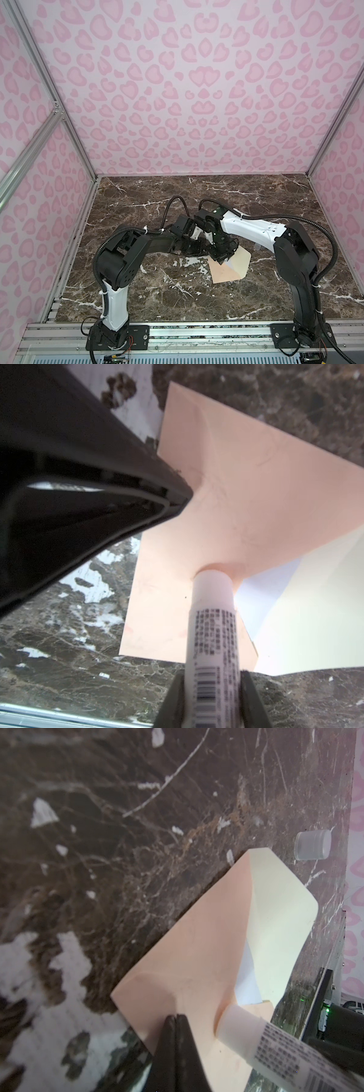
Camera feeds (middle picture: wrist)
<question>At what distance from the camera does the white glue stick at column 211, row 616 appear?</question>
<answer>The camera is 3.6 in from the white glue stick at column 211, row 616.</answer>
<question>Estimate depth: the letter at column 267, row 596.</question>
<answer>Roughly 4.9 in.</answer>
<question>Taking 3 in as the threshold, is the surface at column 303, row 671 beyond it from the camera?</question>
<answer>Yes.</answer>
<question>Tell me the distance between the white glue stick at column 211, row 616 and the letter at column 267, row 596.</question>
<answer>2.0 in</answer>
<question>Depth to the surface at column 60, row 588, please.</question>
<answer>5.3 in from the camera.</answer>
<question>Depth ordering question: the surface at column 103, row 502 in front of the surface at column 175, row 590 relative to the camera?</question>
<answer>Yes.</answer>
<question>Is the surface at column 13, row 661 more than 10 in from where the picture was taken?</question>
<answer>No.</answer>
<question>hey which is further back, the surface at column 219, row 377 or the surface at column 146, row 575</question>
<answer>The surface at column 146, row 575 lies farther out.</answer>
